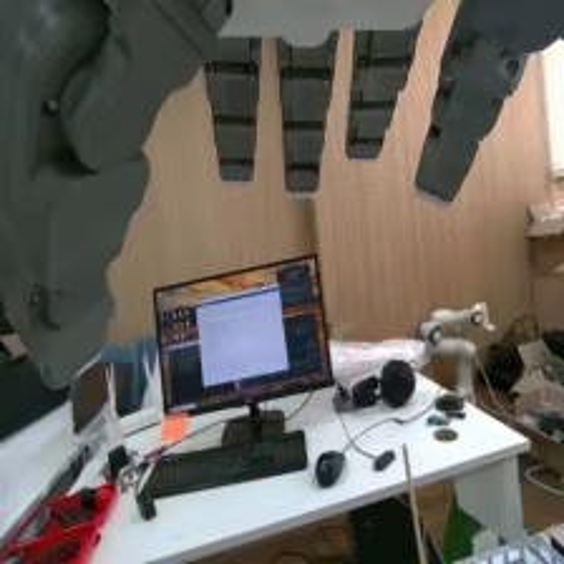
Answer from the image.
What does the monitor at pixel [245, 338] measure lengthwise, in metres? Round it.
I'd guess 0.52m.

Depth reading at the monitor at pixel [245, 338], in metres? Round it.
Somewhere near 1.07m.

